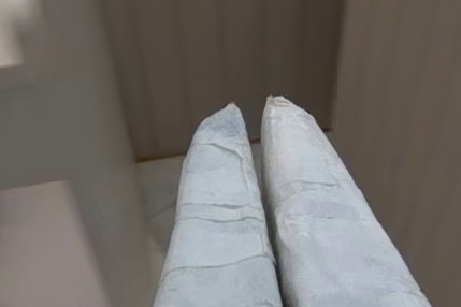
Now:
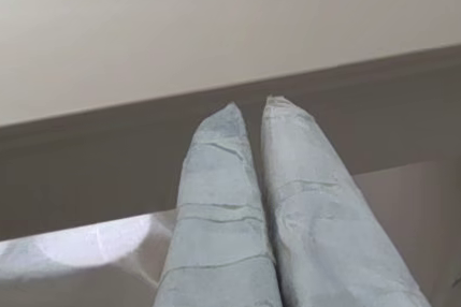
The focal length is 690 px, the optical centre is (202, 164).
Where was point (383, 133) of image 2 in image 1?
out of view
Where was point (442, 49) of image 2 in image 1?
out of view
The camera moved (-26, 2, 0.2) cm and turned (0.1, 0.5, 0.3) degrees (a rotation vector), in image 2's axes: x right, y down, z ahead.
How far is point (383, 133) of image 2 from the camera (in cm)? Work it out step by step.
Match in image 1: out of view, so can't triangulate
Depth by eye ≈ 36.2 cm
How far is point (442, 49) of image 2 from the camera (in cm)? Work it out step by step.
Match in image 1: out of view, so can't triangulate
Depth by eye ≈ 31.2 cm
